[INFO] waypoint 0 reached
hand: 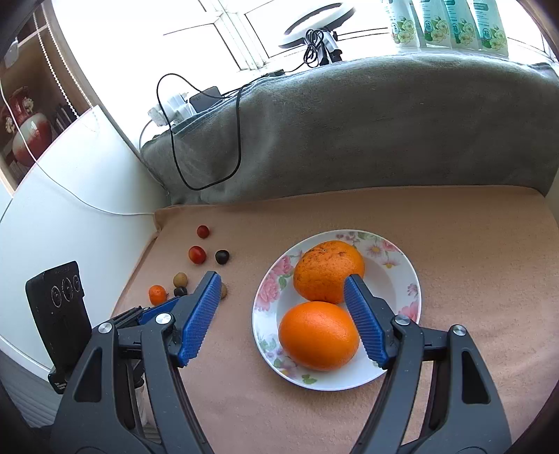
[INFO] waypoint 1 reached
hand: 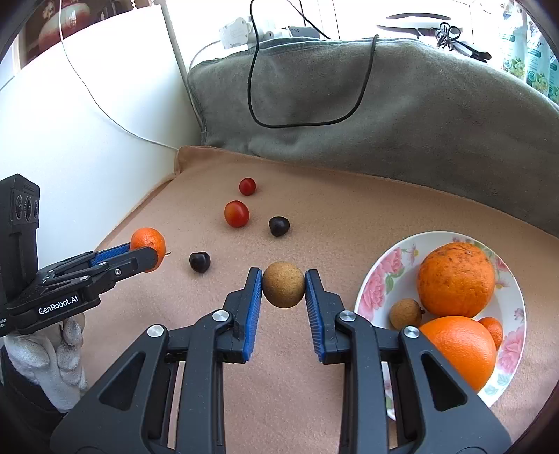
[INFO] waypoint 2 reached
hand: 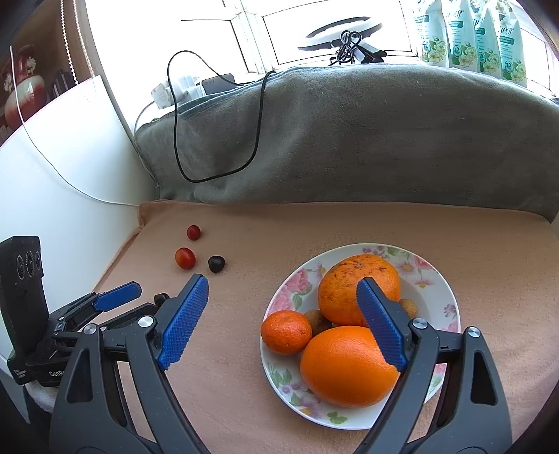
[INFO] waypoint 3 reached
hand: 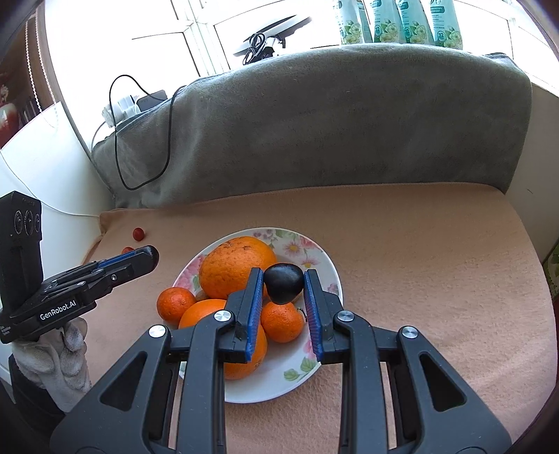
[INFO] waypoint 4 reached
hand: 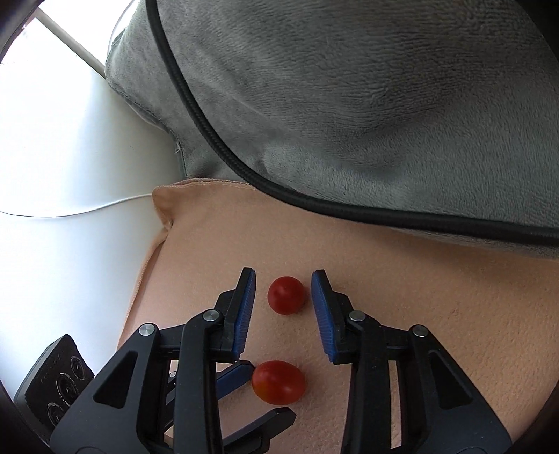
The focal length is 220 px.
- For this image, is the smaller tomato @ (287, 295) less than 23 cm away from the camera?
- yes
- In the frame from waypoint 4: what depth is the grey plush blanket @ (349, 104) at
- 6.2 cm
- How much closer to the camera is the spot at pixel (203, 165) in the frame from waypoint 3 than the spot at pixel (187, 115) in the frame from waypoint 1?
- 10.6 cm
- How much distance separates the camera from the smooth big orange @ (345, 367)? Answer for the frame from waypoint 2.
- 10.9 cm
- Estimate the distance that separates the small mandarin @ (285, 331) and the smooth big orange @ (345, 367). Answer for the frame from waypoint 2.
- 5.5 cm
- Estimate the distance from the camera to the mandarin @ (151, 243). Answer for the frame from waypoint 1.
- 16.1 cm
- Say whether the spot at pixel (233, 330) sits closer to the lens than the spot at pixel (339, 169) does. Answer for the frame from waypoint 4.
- yes
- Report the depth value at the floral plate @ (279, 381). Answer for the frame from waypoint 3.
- 12.5 cm
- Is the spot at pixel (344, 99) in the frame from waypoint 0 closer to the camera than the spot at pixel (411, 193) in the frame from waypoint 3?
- yes
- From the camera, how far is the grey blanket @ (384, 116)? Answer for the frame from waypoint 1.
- 19.7 cm
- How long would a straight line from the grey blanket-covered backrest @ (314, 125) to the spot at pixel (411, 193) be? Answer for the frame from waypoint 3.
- 14.9 cm
